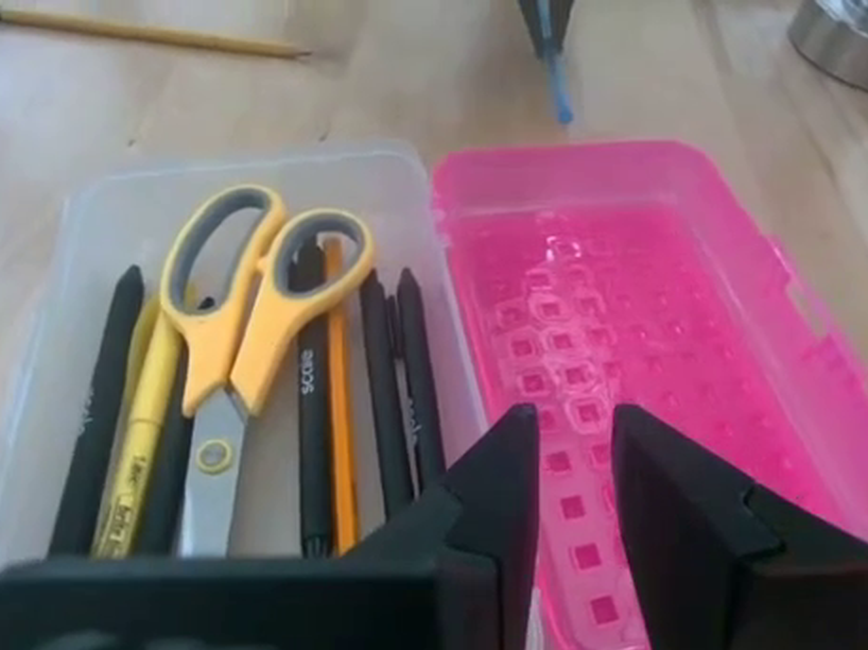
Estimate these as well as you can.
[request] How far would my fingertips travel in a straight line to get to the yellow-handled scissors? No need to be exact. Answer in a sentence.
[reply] I'd put it at 15 centimetres.
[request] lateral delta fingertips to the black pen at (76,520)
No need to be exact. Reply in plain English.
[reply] 14 centimetres to the left to line up with the black pen at (76,520).
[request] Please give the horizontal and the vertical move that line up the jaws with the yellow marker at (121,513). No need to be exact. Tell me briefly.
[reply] About 13 centimetres to the left and 6 centimetres down.
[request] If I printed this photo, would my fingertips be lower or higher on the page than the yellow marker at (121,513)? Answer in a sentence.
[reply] The fingertips are higher in the photo.
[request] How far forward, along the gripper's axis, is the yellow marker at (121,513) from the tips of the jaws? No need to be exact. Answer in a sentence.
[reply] The yellow marker at (121,513) is 6 centimetres ahead.
